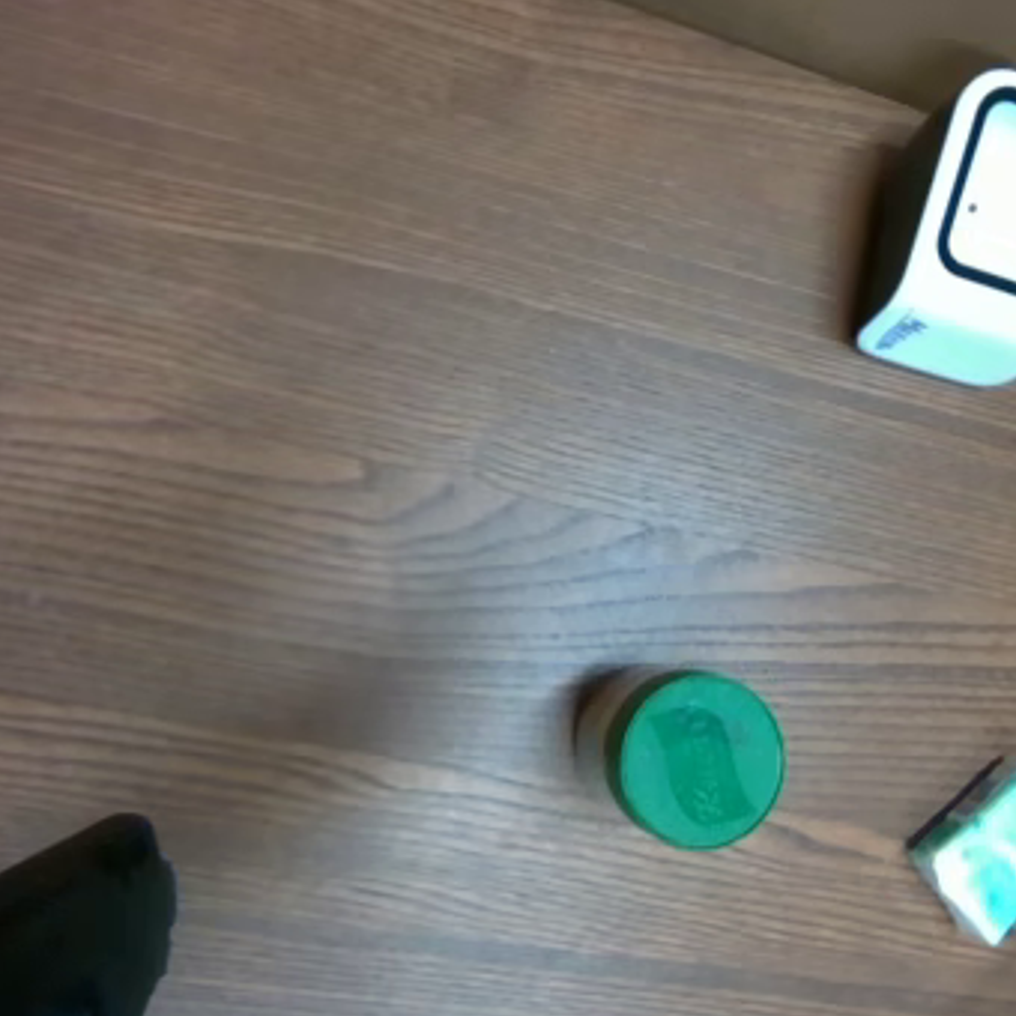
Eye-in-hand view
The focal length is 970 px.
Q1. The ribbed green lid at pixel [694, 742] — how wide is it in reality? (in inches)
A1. 2.7 in

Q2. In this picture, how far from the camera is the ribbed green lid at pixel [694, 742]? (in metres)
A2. 0.367 m

